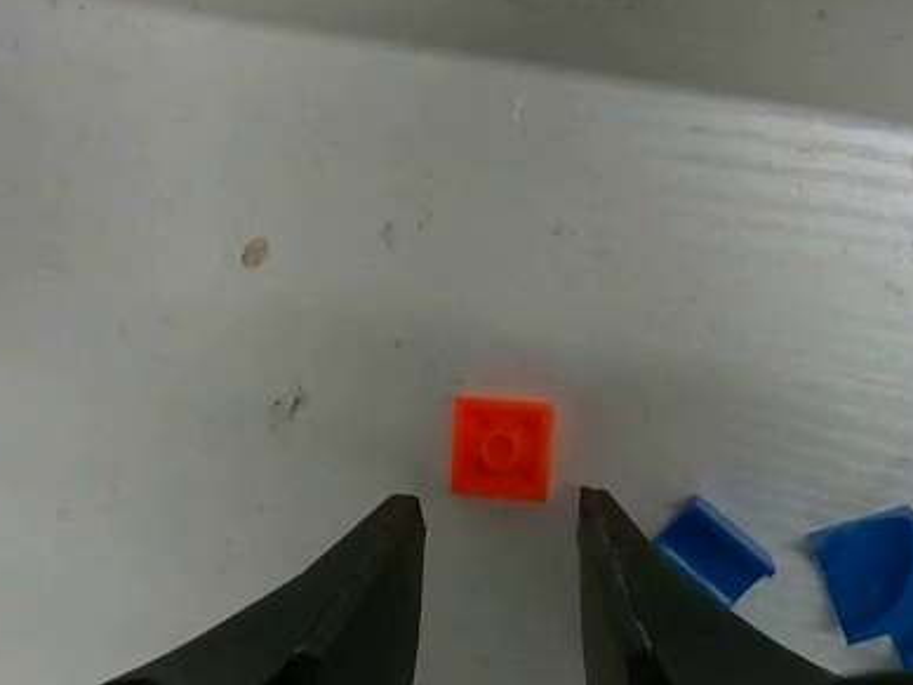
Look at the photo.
How deep is the orange rounded lego at pixel (504, 434) relative to the fingertips, in the gripper's pointing direction?
Answer:
About 10 millimeters.
side-to-side offset of the orange rounded lego at pixel (504, 434) from fingertips
Answer:
Just about 1 millimeter right.
